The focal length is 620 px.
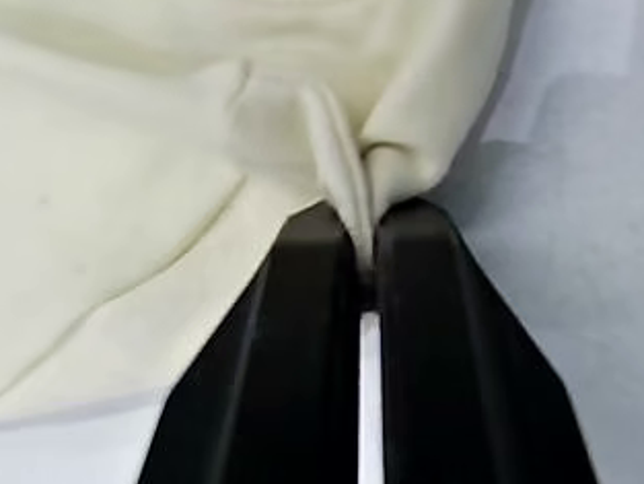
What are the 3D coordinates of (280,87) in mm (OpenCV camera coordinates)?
(-6, -25, 99)

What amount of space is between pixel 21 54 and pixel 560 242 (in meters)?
0.118

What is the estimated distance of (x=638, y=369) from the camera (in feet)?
0.280

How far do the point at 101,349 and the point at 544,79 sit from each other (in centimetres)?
10.4

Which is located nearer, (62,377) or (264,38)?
(264,38)

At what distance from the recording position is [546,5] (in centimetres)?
8.9

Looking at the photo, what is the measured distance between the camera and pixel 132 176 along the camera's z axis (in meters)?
0.125

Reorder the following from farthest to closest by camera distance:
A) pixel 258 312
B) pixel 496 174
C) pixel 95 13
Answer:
pixel 95 13 > pixel 496 174 > pixel 258 312

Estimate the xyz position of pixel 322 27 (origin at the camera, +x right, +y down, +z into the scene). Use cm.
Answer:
(0.0, -3.4, 9.7)

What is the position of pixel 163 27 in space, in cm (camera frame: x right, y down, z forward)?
(-2.9, -4.0, 12.0)

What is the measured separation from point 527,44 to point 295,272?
52 mm

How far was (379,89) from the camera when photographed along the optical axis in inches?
3.59

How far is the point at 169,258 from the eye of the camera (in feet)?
0.406

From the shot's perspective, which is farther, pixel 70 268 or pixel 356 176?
pixel 70 268

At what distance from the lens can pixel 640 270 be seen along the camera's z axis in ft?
0.278

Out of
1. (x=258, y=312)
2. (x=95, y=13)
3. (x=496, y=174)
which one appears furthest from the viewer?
(x=95, y=13)

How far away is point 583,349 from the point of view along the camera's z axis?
89mm

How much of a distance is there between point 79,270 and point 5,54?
0.050 meters

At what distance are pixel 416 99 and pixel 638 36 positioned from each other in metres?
0.034

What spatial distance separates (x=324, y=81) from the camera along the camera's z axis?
95mm

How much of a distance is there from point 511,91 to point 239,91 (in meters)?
0.044

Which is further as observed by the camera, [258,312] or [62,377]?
[62,377]

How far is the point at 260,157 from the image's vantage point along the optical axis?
102 millimetres
